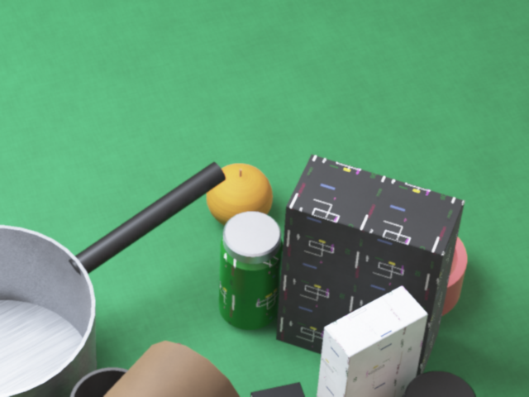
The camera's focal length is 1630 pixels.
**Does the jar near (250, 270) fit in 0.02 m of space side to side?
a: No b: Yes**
a

